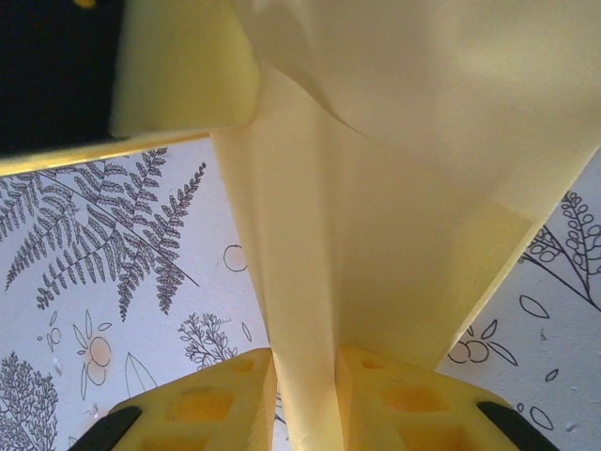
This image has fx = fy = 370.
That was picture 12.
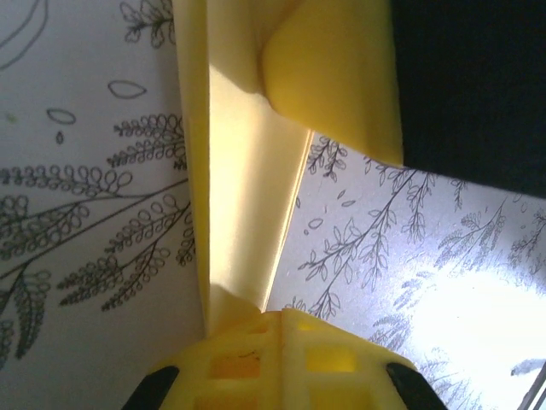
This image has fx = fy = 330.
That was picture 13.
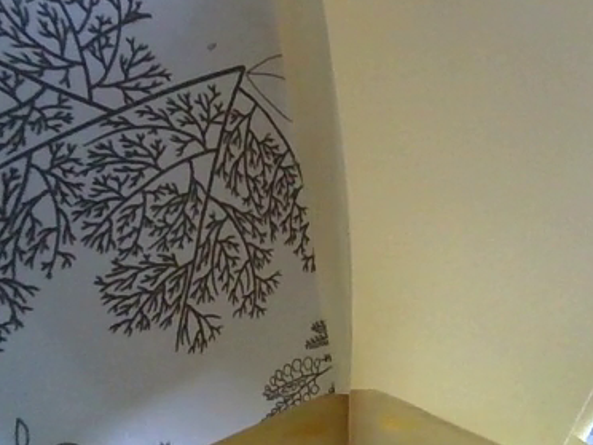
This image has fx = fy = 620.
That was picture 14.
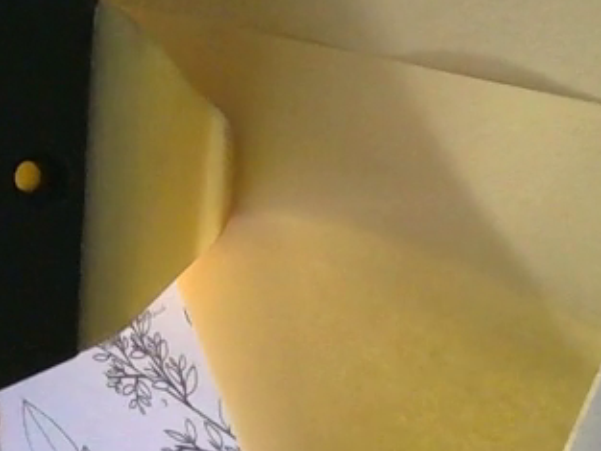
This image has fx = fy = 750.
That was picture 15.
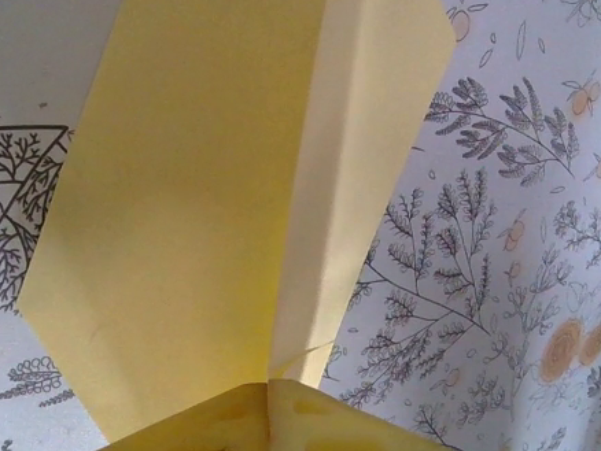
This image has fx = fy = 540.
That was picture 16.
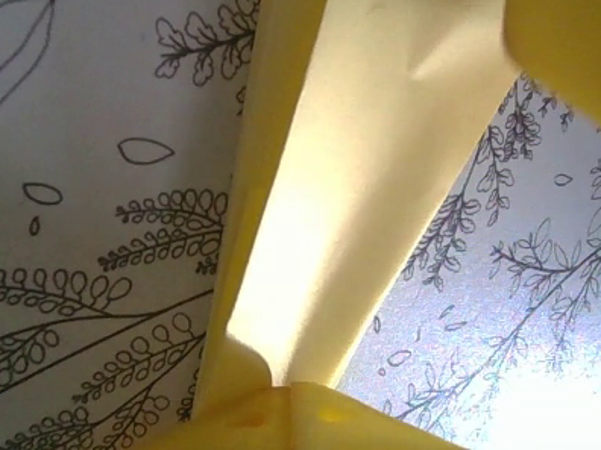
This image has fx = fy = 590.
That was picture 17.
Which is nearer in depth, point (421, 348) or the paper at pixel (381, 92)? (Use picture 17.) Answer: The paper at pixel (381, 92)
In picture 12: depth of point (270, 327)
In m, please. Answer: Approximately 0.101 m
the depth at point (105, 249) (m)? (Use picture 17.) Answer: Approximately 0.074 m
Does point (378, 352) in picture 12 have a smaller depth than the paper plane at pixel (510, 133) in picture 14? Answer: Yes
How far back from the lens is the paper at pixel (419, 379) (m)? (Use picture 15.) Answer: Approximately 0.097 m
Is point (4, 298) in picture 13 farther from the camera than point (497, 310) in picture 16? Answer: No
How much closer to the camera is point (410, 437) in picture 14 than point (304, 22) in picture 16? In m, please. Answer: 0.059 m
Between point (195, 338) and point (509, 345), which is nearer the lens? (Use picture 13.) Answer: Point (195, 338)
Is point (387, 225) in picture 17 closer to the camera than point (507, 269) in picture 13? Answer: Yes
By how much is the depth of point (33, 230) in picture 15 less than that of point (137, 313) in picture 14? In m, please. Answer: 0.030 m
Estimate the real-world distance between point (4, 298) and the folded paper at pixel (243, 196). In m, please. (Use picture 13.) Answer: Approximately 0.052 m
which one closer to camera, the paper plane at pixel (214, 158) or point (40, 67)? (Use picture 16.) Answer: Point (40, 67)
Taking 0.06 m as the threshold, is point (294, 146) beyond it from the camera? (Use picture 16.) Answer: Yes
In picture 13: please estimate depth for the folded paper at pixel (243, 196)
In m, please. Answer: Approximately 0.083 m
